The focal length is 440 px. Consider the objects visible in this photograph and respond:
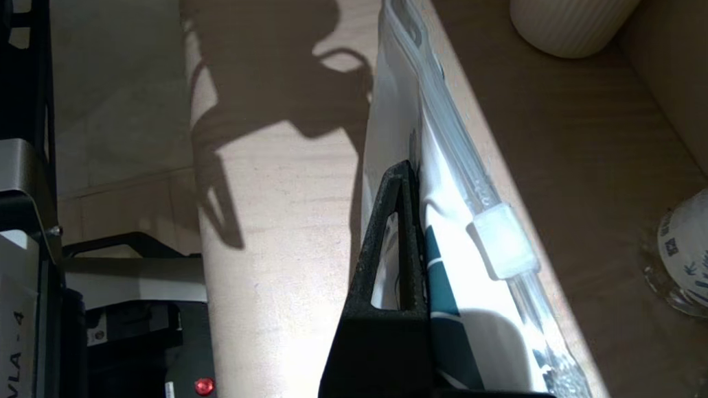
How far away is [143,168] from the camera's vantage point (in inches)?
43.68

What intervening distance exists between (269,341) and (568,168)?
0.23 metres

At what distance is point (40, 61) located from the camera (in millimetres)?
440

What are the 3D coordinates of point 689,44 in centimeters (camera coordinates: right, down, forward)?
(24.2, -11.1, 30.1)

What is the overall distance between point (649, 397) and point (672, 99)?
221mm

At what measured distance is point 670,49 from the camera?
0.32m

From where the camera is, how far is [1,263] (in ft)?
1.04

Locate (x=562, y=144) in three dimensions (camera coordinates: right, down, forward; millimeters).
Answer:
(155, -40, 318)

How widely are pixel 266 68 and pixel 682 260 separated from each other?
0.30 meters

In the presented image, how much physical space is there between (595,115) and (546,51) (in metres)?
0.07

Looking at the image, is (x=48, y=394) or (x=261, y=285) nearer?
(x=261, y=285)

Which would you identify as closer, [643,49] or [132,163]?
[643,49]

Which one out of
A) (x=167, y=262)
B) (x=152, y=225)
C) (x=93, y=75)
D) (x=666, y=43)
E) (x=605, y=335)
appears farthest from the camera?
(x=93, y=75)

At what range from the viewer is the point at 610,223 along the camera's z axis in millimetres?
285

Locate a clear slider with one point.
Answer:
(504, 241)

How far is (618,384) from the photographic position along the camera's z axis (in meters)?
0.23

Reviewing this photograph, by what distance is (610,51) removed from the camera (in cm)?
37.1

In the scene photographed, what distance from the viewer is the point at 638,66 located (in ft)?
1.14
